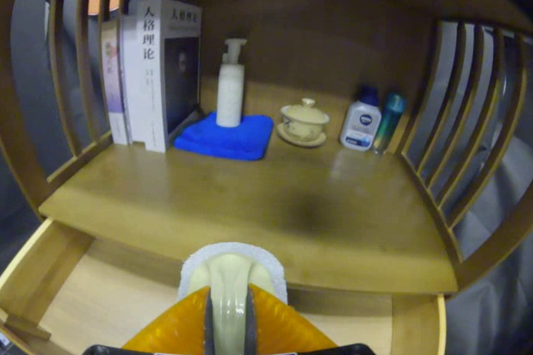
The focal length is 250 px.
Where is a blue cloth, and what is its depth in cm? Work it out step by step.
Location: (237, 142)
Edges: (182, 132), (269, 139)
Apparent size = sqrt((269 - 182)**2 + (139 - 132)**2) = 87 px
Actual size ~ 13.7 cm
Depth = focal length * actual size / apparent size = 250 * 13.7 / 87 = 39.4 cm
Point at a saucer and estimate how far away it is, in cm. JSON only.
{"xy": [316, 142], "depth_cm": 39.4}
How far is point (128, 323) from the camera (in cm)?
24.8
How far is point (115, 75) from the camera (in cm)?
28.8
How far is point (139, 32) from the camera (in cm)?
23.6
